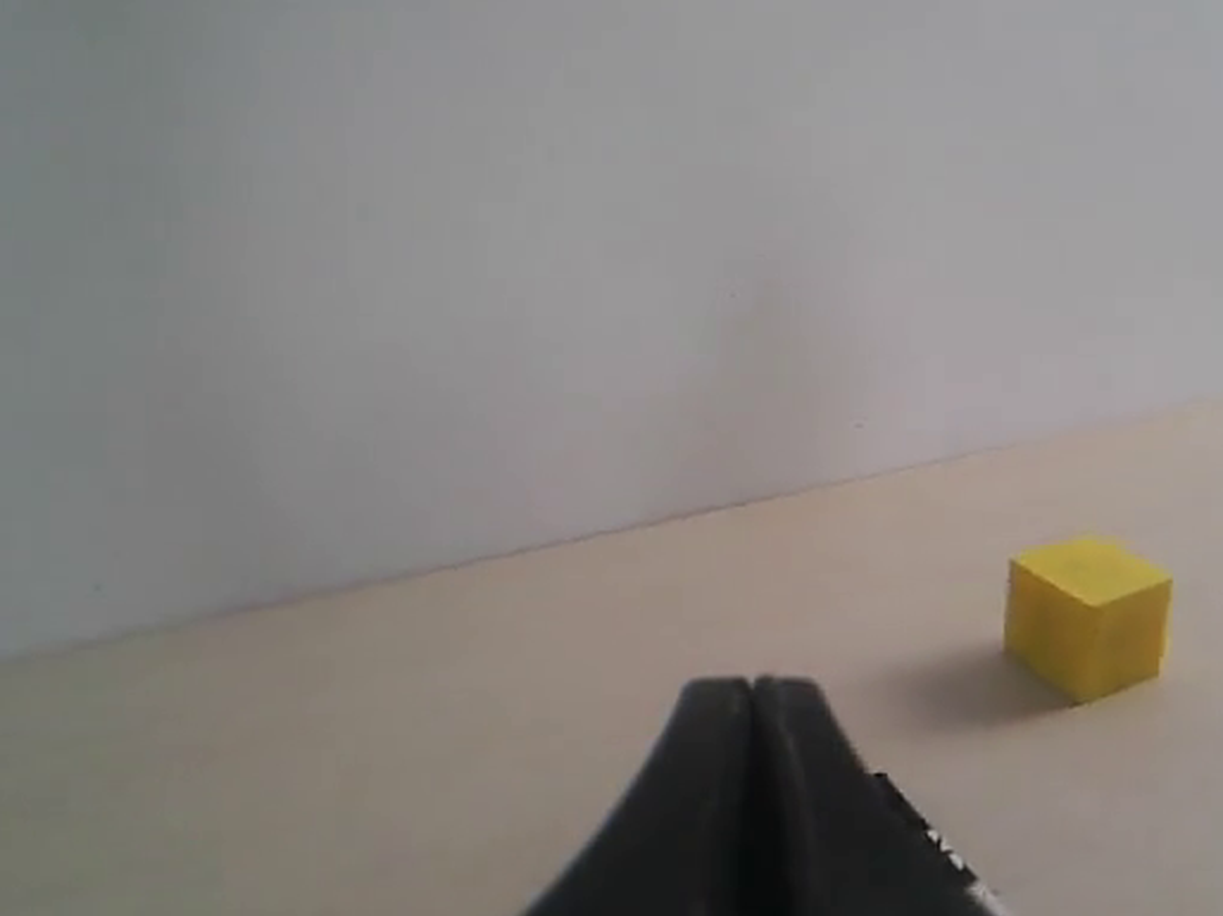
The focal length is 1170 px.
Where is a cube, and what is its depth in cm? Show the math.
Pixel: (1090, 622)
Endpoints: (1005, 620), (1169, 620)
Size in the image = 1169 - 1005 = 164 px
Physical size: about 8.5 cm
Distance = focal length * physical size / size in the image = 1170 * 8.5 / 164 = 60.6 cm
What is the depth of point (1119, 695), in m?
0.621
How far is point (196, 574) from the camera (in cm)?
68.6
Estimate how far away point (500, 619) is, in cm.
69.3
